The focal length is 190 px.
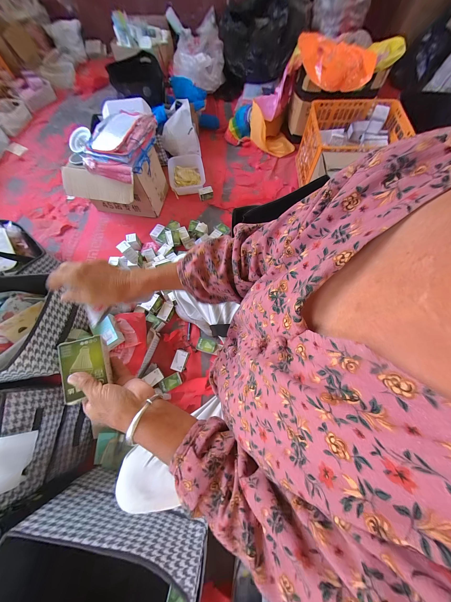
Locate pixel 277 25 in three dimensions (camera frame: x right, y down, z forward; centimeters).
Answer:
(40.7, -216.4, 151.3)

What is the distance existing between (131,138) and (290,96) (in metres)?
1.158

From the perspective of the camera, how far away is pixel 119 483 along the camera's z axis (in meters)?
0.344

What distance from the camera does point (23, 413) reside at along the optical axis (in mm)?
524

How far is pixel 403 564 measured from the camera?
0.292 feet

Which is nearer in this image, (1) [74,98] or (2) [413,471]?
(2) [413,471]

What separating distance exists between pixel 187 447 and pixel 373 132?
164.7 cm

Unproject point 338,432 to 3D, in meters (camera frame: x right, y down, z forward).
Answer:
(0.074, 0.086, 0.126)

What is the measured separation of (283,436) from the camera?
170 millimetres

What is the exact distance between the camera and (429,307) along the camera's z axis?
105mm

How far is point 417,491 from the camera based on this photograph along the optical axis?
0.310 feet

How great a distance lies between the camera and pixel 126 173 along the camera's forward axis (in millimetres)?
848

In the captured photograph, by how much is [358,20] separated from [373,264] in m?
2.690

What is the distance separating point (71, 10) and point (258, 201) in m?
2.131

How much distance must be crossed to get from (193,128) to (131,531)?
170.9 centimetres

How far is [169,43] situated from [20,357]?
7.457ft

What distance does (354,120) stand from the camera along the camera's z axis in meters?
1.129

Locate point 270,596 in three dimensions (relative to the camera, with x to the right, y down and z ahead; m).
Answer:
(0.041, 0.272, 0.177)

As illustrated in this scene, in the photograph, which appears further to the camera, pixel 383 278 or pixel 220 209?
pixel 220 209

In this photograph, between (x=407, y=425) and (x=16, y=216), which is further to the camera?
(x=16, y=216)

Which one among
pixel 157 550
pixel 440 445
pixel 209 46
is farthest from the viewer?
pixel 209 46

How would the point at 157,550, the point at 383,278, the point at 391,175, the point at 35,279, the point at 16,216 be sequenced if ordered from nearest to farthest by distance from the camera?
1. the point at 383,278
2. the point at 391,175
3. the point at 157,550
4. the point at 35,279
5. the point at 16,216

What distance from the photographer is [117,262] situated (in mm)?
938
